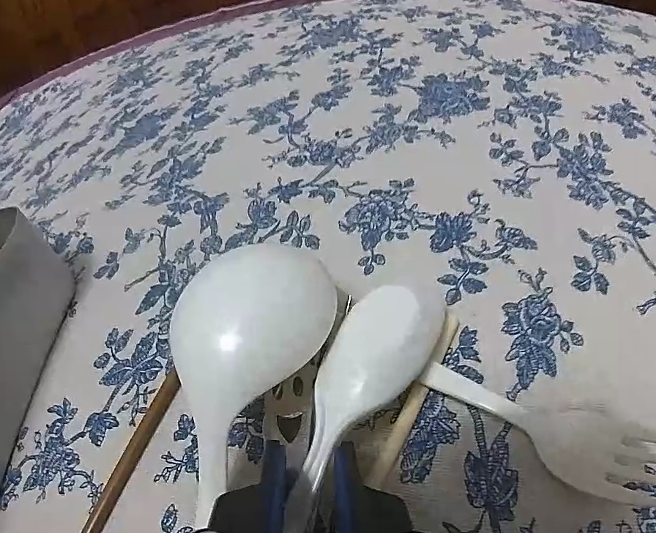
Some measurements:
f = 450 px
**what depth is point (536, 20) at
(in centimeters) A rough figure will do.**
Roughly 36 centimeters.

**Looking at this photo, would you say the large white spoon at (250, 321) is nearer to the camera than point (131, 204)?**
yes

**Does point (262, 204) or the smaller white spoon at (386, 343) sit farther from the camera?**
Point (262, 204) is deeper.

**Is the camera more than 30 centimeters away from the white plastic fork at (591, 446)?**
no

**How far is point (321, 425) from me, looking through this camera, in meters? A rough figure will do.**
0.12 meters, roughly.

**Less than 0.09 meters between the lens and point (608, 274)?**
no

